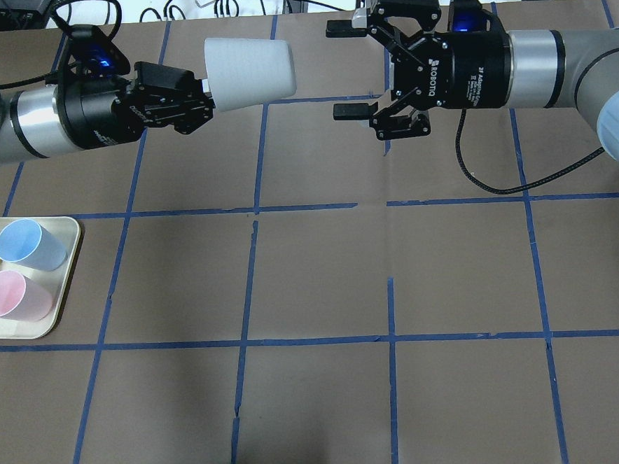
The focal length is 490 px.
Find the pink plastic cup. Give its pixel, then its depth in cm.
(5, 293), 81.3 cm
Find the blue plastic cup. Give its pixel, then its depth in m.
(24, 241), 0.849 m
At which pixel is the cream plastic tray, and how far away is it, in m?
(67, 229), 0.896 m
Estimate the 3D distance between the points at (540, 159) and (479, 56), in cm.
49.9
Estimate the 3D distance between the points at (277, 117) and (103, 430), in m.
0.611
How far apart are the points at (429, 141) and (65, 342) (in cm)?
72.0
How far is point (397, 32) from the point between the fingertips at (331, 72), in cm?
7.6
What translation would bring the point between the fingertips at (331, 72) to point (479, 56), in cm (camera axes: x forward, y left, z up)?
-3.8, -14.0, 0.4
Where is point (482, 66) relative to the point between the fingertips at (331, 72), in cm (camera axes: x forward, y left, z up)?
-3.7, -14.3, -0.5
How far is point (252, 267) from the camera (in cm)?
84.8
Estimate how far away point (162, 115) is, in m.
0.557
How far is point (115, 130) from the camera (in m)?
0.527
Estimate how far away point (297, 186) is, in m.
0.907
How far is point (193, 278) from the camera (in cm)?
84.3
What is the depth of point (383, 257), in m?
0.840
